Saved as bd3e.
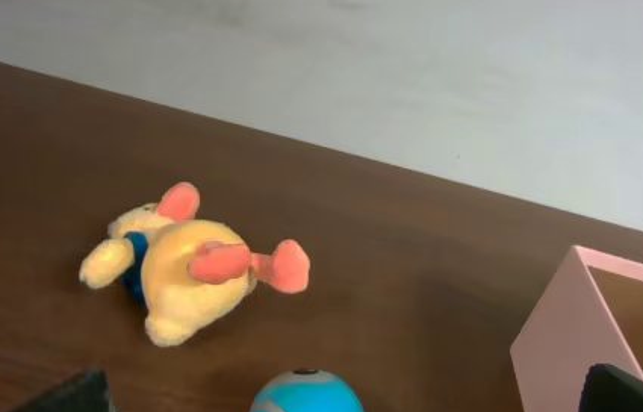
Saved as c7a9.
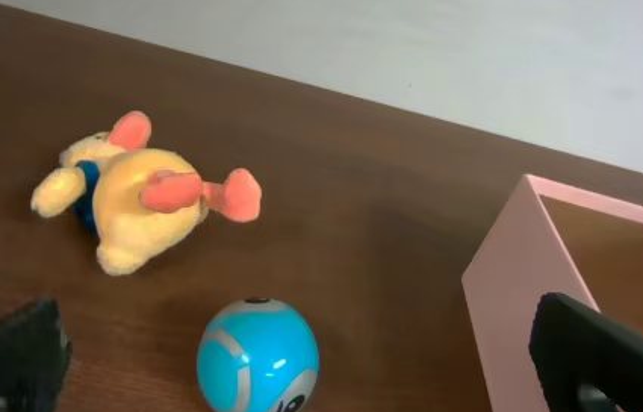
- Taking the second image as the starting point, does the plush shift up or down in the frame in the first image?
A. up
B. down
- B
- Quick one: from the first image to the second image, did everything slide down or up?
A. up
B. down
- A
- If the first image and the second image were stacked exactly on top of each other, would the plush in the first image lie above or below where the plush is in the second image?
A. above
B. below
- B
